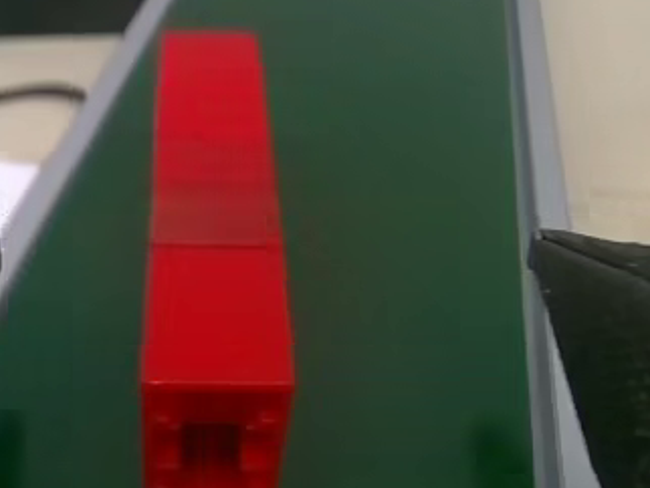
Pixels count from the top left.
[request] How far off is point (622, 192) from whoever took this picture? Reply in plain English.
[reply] Maybe 281 mm.
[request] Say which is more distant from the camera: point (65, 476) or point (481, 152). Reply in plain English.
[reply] Point (481, 152), it's more distant.
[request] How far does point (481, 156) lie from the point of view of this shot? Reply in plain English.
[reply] 168 mm, roughly.
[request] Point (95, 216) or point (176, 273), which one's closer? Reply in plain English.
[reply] Looks like point (176, 273).
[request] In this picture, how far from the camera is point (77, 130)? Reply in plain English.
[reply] Its depth is about 157 mm.
